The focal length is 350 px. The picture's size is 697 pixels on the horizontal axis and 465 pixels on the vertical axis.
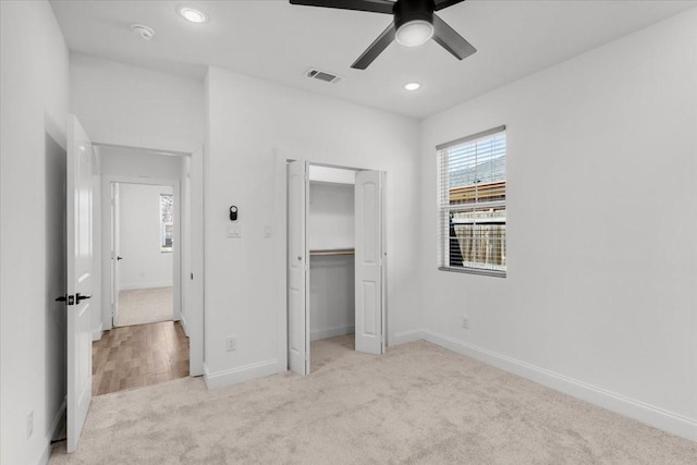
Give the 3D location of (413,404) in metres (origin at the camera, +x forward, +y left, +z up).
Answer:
(2.66, -0.50, -1.32)

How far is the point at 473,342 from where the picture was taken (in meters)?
3.67

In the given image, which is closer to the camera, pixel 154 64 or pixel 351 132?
pixel 154 64

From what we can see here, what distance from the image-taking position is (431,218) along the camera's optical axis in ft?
13.8

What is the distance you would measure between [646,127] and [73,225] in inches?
152

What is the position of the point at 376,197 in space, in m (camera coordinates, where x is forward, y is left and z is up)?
(3.80, -0.30, 0.38)

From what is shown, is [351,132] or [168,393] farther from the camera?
[351,132]

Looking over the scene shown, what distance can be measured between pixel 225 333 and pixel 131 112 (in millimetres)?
2040

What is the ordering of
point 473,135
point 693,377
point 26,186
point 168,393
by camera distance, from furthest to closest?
point 473,135
point 168,393
point 693,377
point 26,186

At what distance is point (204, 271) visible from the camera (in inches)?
125

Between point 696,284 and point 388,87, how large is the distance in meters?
2.83

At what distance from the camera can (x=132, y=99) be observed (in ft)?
9.61

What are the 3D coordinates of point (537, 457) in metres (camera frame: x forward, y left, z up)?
(2.04, -1.11, -1.32)

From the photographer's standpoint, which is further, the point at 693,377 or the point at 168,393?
the point at 168,393

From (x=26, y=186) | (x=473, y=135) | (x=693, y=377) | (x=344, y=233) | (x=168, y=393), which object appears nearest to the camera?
(x=26, y=186)

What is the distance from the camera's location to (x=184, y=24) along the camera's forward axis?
240cm

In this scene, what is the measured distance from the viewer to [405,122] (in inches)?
167

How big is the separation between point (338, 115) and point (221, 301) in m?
2.22

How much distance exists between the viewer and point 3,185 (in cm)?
153

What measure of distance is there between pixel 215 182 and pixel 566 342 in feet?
10.7

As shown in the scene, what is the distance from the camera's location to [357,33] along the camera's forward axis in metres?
2.50

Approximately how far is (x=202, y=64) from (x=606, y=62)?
3.22m

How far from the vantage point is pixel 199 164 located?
10.4ft
